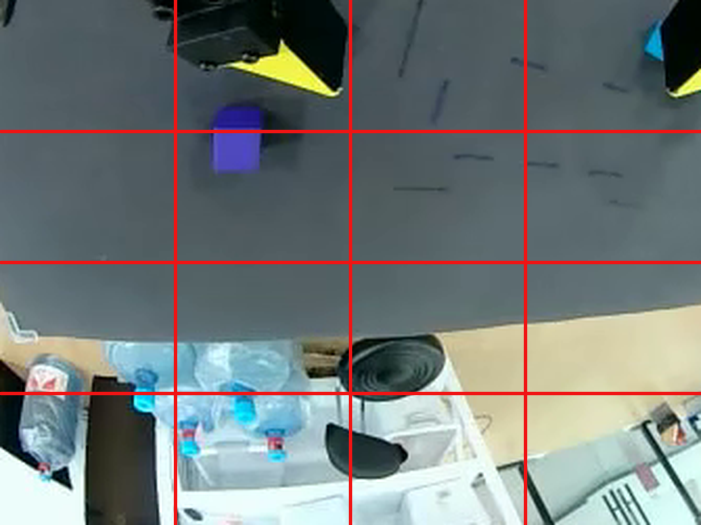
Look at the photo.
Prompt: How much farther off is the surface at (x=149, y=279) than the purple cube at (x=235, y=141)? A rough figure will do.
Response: 0.10 metres

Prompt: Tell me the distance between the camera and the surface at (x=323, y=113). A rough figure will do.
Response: 0.29 metres

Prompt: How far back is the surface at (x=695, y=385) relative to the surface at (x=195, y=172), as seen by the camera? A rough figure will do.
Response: 2.86 metres

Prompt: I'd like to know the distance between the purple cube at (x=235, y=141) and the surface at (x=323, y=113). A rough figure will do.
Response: 0.07 metres

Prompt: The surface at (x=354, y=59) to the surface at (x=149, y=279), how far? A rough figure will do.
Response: 0.25 metres

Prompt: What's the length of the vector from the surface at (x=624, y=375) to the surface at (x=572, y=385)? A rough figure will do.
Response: 0.49 metres

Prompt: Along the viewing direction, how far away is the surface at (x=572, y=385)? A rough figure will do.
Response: 2.38 metres

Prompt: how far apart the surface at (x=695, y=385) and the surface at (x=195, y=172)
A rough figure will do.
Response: 4.56 metres

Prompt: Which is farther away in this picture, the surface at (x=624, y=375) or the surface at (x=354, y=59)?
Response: the surface at (x=624, y=375)

